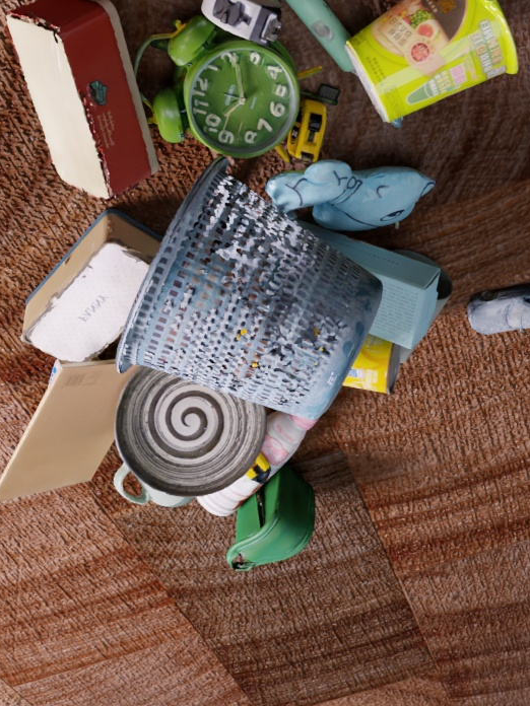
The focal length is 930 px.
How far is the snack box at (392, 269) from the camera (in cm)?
96.7
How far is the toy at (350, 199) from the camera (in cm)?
93.9
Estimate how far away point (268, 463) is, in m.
1.147
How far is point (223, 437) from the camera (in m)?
1.107
